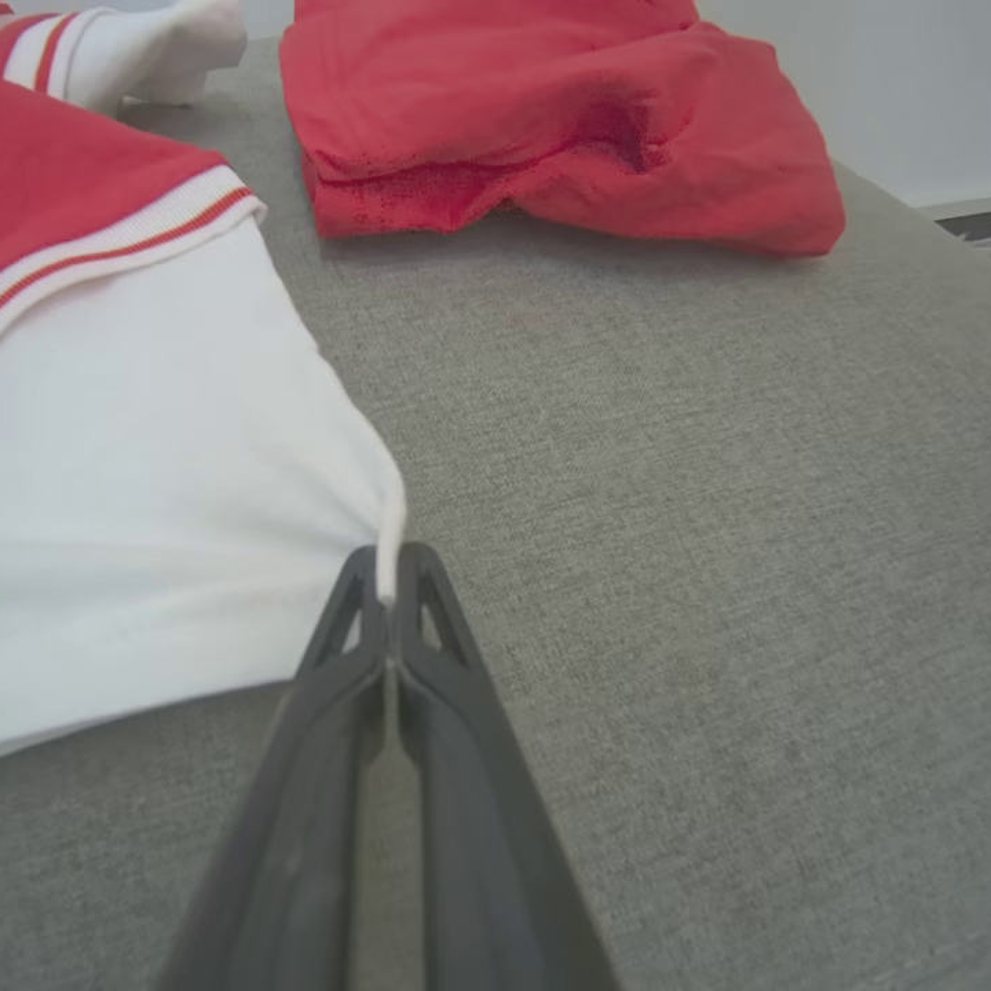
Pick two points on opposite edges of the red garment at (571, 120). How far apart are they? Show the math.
Physical size ≈ 14.7 cm
Endpoints: (289, 109), (818, 130)
Size in pixels = √((818 − 289)² + (130 − 109)²) = 529 px
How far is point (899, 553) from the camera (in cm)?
14.0
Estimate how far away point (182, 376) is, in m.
0.15
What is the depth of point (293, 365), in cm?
14.8
